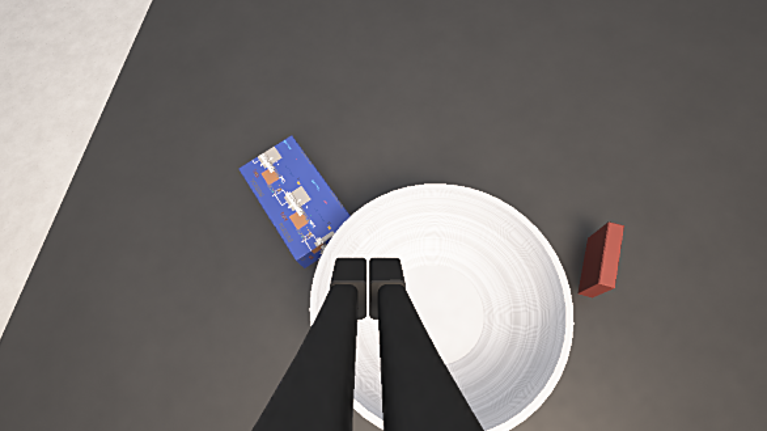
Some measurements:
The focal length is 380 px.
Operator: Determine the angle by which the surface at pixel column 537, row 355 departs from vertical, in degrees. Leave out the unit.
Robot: 29
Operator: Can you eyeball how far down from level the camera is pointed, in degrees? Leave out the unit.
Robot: 67
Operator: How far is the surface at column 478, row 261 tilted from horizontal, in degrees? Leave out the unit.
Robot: 45
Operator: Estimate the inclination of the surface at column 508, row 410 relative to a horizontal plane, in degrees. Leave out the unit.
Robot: 72
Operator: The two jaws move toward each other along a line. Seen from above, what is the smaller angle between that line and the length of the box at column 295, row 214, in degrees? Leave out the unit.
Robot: 56
